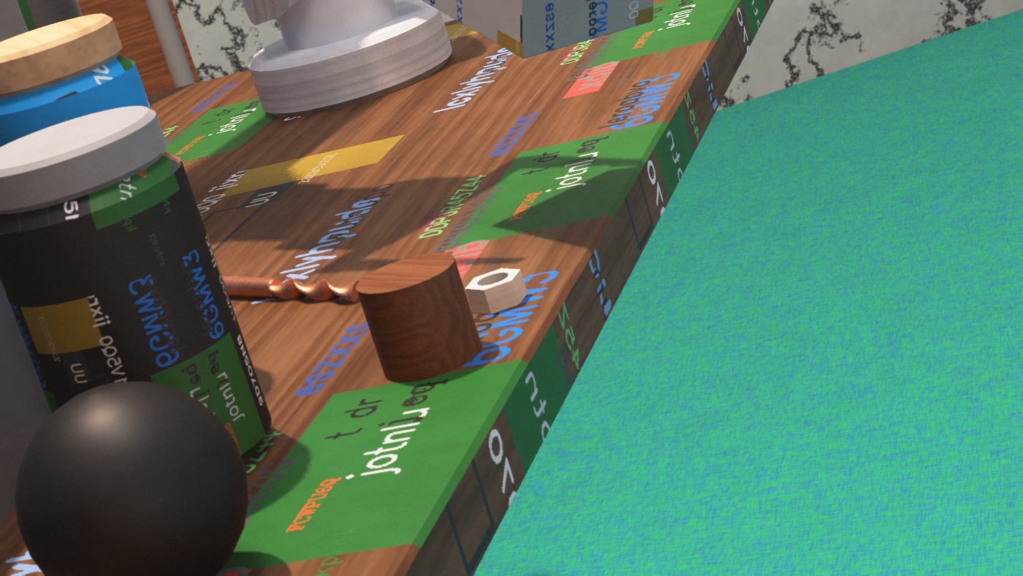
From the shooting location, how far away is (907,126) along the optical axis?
3.893m

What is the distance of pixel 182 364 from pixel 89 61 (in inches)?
5.30

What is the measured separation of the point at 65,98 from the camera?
74.9cm

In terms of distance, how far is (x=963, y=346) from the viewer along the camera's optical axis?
9.255ft

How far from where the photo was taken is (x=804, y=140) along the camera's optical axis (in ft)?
13.127

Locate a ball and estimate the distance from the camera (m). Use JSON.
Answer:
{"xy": [131, 486], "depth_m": 0.578}

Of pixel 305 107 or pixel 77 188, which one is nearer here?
pixel 77 188

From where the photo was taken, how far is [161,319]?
0.678m

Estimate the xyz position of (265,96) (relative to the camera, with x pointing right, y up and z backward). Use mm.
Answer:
(-148, 115, -1266)

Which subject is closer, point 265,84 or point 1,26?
point 1,26

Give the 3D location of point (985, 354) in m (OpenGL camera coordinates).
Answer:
(0.627, -0.088, -2.774)

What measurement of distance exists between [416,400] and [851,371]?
2.190 m

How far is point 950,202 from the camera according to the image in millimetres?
3408

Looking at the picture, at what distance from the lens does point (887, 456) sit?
100.95 inches

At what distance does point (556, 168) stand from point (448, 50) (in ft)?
1.093

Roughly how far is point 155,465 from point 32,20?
0.672 m

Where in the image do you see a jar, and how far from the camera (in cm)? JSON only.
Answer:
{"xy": [120, 270], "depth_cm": 67.0}

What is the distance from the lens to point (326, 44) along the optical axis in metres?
1.253

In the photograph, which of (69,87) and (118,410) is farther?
(69,87)
